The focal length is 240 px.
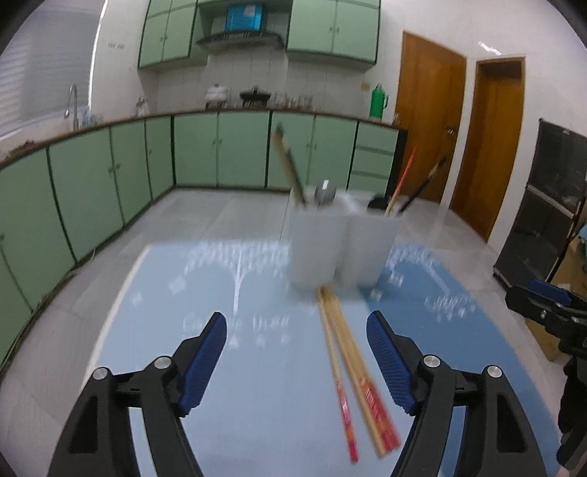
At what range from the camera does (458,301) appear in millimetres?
316

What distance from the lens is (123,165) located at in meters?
1.240

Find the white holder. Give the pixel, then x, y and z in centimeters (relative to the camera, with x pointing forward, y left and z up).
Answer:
(335, 252), at (30.3, -5.5, -1.8)

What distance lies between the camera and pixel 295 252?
0.992 feet

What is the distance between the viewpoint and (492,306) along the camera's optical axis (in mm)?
993

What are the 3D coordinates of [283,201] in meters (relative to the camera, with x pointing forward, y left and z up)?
(1.991, 0.088, 0.316)

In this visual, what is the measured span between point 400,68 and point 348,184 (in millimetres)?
1501

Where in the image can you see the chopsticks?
(358, 370)

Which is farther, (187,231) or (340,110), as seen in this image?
(340,110)

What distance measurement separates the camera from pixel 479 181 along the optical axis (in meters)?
2.021

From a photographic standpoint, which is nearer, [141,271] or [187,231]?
[141,271]

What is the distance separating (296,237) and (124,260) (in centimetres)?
126.6

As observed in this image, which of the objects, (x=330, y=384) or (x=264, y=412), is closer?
(x=264, y=412)

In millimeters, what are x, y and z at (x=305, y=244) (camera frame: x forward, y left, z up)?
(290, -15, -7)

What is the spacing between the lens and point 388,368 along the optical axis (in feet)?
0.262

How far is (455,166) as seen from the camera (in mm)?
2264

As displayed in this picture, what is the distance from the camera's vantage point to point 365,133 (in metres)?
1.793

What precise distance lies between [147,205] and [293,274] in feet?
6.014

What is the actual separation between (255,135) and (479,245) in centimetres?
224.4
